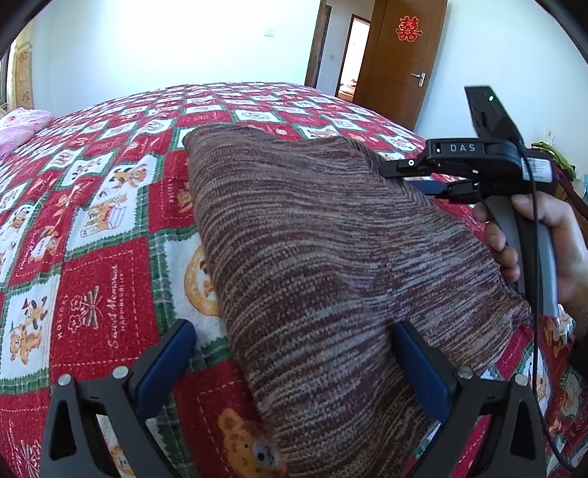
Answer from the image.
| estimated depth of the point at [349, 425] | 6.1 cm. |
| estimated depth of the point at [393, 131] | 51.6 cm. |
| estimated depth of the point at [212, 106] | 44.0 cm. |
| estimated depth of the point at [124, 175] | 20.8 cm. |
| estimated depth of the point at [233, 398] | 8.3 cm. |
